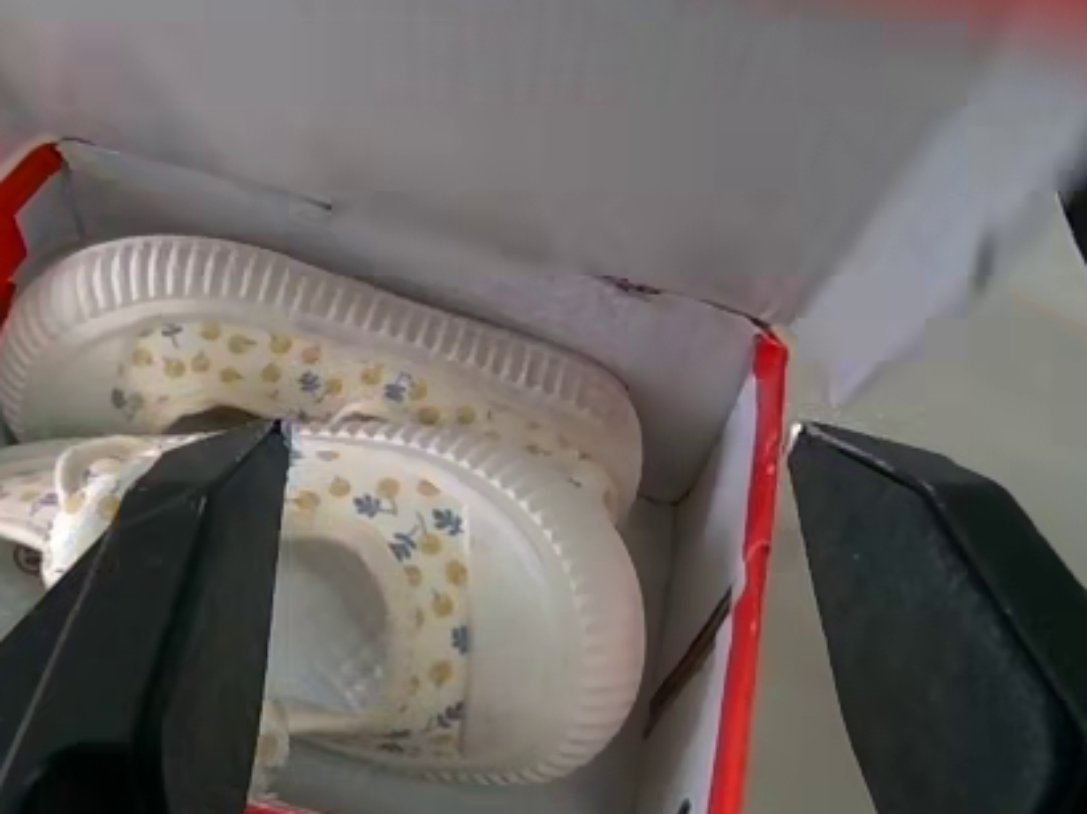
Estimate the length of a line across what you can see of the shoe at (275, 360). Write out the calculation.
Physical size ≈ 12.6 cm
Endpoints: (6, 324), (631, 408)
Size in the image = √((631 - 6)² + (408 - 324)²) = 631 px
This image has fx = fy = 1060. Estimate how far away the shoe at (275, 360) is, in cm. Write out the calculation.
Depth = focal length · physical size / size in the image = 1060 · 12.6 / 631 = 21.2 cm
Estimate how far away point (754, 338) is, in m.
0.210
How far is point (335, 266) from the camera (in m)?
0.222
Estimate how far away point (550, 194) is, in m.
0.188
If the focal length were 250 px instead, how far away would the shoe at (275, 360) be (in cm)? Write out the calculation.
Depth = focal length · physical size / size in the image = 250 · 12.6 / 631 = 5.0 cm
